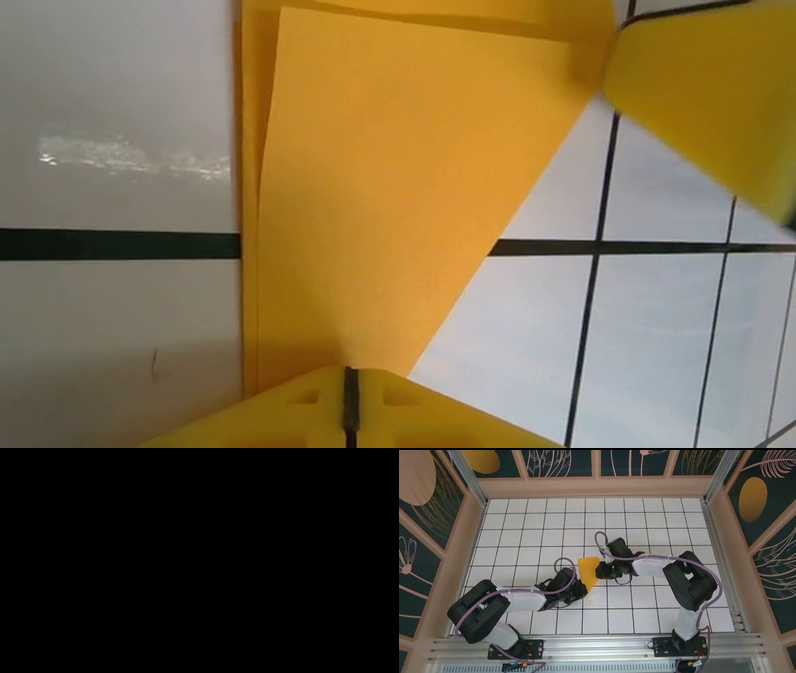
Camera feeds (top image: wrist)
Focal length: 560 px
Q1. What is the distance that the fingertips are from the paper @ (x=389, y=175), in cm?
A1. 3.8cm.

